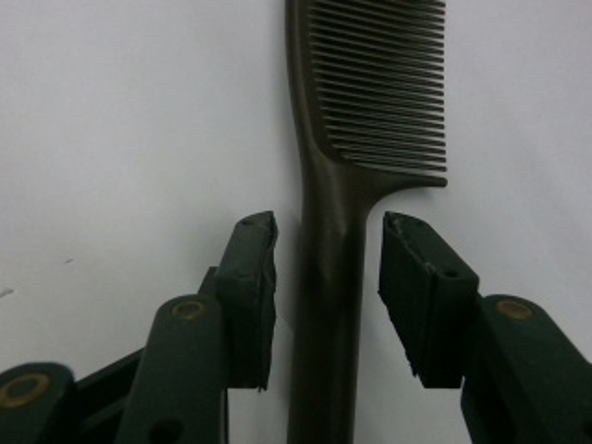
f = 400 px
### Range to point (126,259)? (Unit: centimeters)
11.5 centimeters

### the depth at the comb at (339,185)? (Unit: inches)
3.8 inches

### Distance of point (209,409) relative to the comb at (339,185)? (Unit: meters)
0.060 meters

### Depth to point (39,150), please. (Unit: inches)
4.4 inches

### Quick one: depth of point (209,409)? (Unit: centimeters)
4.9 centimeters

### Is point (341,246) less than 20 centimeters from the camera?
yes

